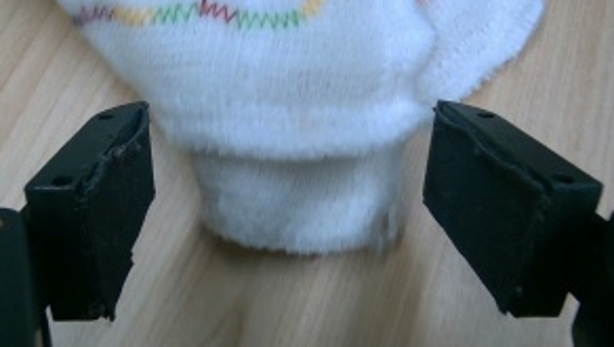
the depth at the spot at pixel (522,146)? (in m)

0.082

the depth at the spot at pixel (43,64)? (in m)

0.132

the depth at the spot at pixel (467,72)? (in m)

0.136

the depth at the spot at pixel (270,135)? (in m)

0.103

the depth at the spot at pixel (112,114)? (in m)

0.090

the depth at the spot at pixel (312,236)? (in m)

0.114

